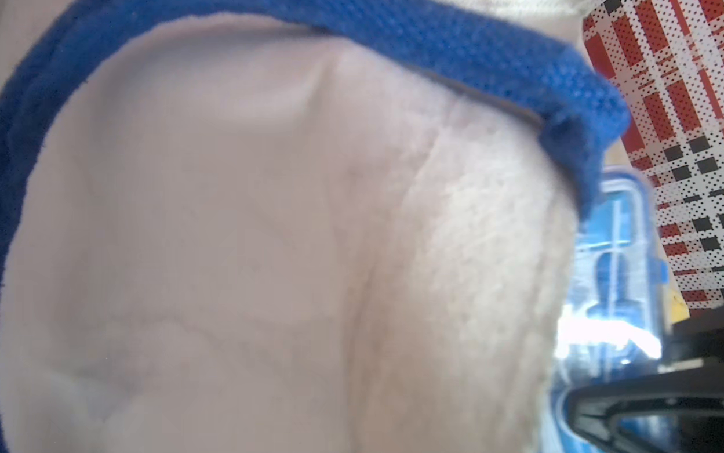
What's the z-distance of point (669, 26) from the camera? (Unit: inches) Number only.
20.2
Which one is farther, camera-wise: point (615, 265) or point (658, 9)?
point (658, 9)
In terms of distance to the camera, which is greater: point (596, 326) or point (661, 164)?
point (661, 164)
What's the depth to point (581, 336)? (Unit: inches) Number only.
5.8
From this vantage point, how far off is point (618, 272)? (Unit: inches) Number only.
5.6
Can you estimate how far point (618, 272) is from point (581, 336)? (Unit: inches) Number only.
1.1
